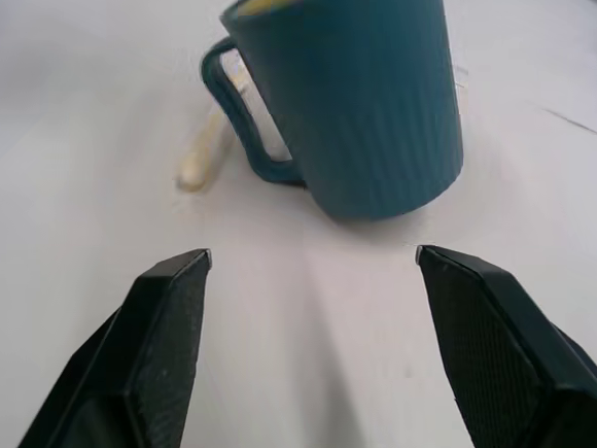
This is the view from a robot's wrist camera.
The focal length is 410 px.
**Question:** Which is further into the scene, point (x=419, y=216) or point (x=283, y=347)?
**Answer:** point (x=419, y=216)

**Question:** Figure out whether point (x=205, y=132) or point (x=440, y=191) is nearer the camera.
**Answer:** It's point (x=440, y=191).

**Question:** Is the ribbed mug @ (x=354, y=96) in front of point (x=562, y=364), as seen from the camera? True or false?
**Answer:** False.

